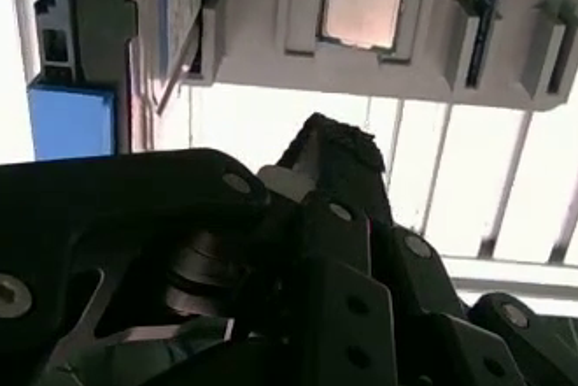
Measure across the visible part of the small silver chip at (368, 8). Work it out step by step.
Physical size ≈ 3.1 cm
Edges: (324, 4), (397, 11)
Apparent size = √((397 − 324)² + (11 − 4)²) = 73 px
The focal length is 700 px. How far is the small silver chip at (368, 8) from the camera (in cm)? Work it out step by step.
Depth = focal length × physical size / apparent size = 700 × 3.1 / 73 = 29.7 cm
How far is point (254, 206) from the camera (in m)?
0.11
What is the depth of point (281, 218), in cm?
11.8
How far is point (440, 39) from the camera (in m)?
0.31
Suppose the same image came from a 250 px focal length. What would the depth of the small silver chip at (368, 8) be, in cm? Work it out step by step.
Depth = focal length × physical size / apparent size = 250 × 3.1 / 73 = 10.6 cm
